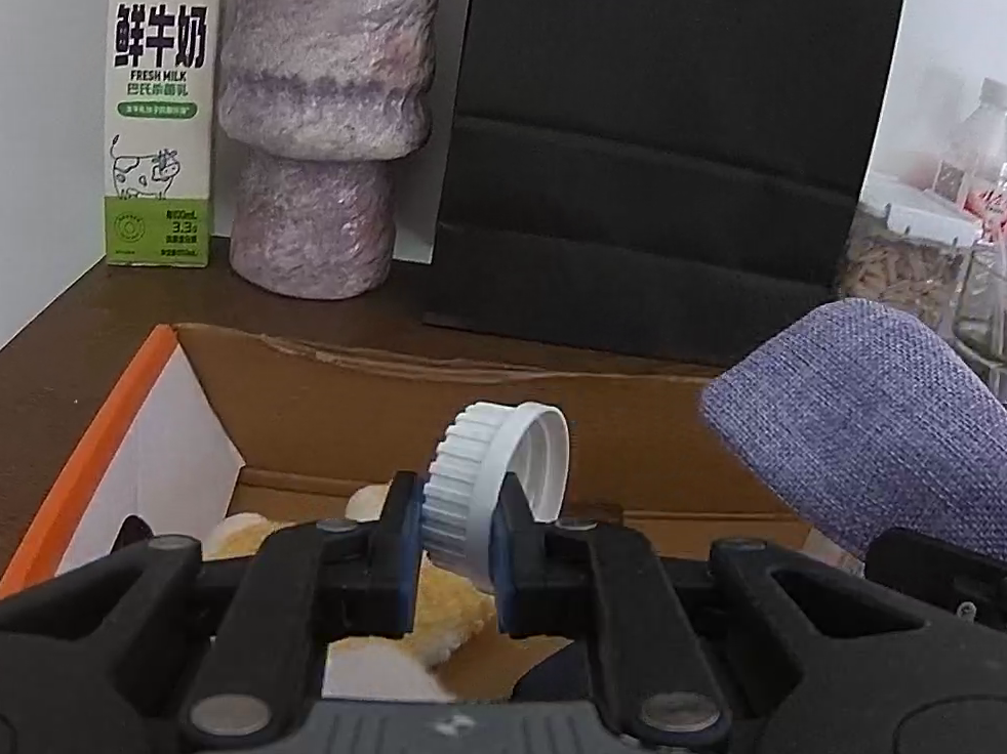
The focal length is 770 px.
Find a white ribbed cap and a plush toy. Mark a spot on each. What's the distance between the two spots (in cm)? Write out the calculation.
White ribbed cap: pixel (489, 442), depth ≈ 13.6 cm
Plush toy: pixel (363, 668), depth ≈ 17.2 cm
Difference across the image ≈ 7.1 cm
Depth difference = 17.2 - 13.6 = 3.6 cm
Total distance = √(difference across the image² + depth difference²) = √(7.1² + 3.6²) = 8.0 cm
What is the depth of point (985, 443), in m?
0.144
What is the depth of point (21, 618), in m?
0.070
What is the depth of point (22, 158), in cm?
56.0
